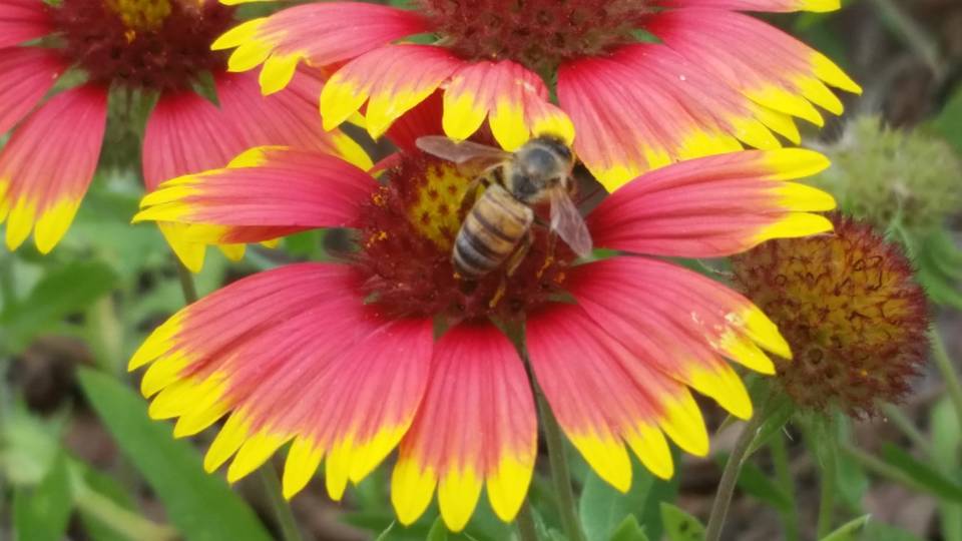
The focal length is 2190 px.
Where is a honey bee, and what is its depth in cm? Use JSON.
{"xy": [511, 201], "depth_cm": 17.9}
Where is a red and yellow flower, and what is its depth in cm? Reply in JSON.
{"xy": [446, 334], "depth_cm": 17.8}
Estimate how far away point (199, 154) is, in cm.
20.1
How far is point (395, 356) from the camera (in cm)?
17.4
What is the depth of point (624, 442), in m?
0.166
